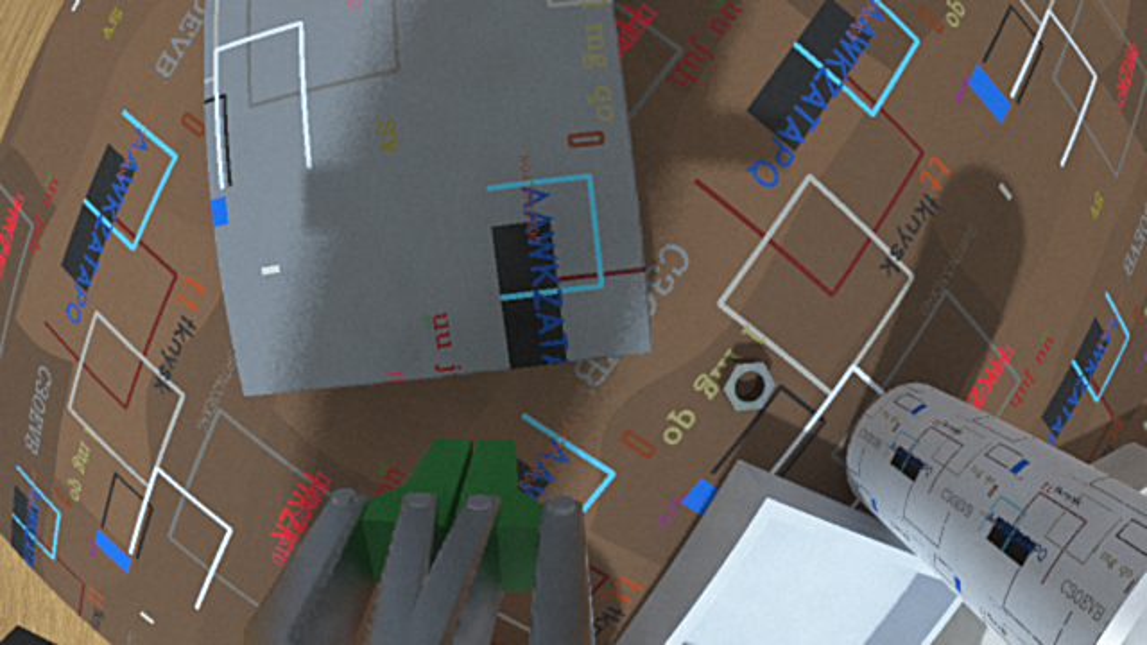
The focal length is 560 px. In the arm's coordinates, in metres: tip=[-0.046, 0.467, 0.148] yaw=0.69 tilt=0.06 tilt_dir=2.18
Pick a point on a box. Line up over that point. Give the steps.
Box: pixel (420, 189)
Where the gripper would land: (498, 399)
Gap right in the image ~ -0.016 m
Gap up in the image ~ 0.068 m
Image right, in the arm's axes = (cos(yaw), sin(yaw)) = (cos(0.69), sin(0.69)) = (0.771, 0.637)
Image up, in the arm's axes = (-sin(yaw), cos(yaw)) = (-0.637, 0.771)
Move = gap right * image right + gap up * image up = -0.016 * (0.771, 0.637) + 0.068 * (-0.637, 0.771) = (-0.056, 0.042) m
New position = tip + move = (-0.046, 0.467) + (-0.056, 0.042) = (-0.102, 0.509) m
Length of the move = sqrt((-0.056)**2 + 0.042**2) = 0.070 m
Already lined up (within 0.02 m)? 0.070 >= 0.02, so no
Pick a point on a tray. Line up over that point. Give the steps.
Tray: pixel (791, 576)
Where the gripper would land: (498, 399)
Gap right in the image ~ 0.114 m
Gap up in the image ~ -0.077 m
Image right, in the arm's axes = (cos(yaw), sin(yaw)) = (cos(0.69), sin(0.69)) = (0.771, 0.637)
Image up, in the arm's axes = (-sin(yaw), cos(yaw)) = (-0.637, 0.771)
Move = gap right * image right + gap up * image up = 0.114 * (0.771, 0.637) + (-0.077) * (-0.637, 0.771) = (0.137, 0.013) m
New position = tip + move = (-0.046, 0.467) + (0.137, 0.013) = (0.091, 0.480) m
Length of the move = sqrt(0.137**2 + 0.013**2) = 0.138 m
Already lined up (within 0.02 m)? 0.138 >= 0.02, so no
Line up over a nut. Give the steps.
Nut: pixel (757, 391)
Where the gripper would land: (498, 399)
Gap right in the image ~ 0.088 m
Gap up in the image ~ 0.003 m
Image right, in the arm's axes = (cos(yaw), sin(yaw)) = (cos(0.69), sin(0.69)) = (0.771, 0.637)
Image up, in the arm's axes = (-sin(yaw), cos(yaw)) = (-0.637, 0.771)
Move = gap right * image right + gap up * image up = 0.088 * (0.771, 0.637) + 0.003 * (-0.637, 0.771) = (0.066, 0.058) m
New position = tip + move = (-0.046, 0.467) + (0.066, 0.058) = (0.020, 0.525) m
Length of the move = sqrt(0.066**2 + 0.058**2) = 0.088 m
Already lined up (within 0.02 m)? 0.088 >= 0.02, so no
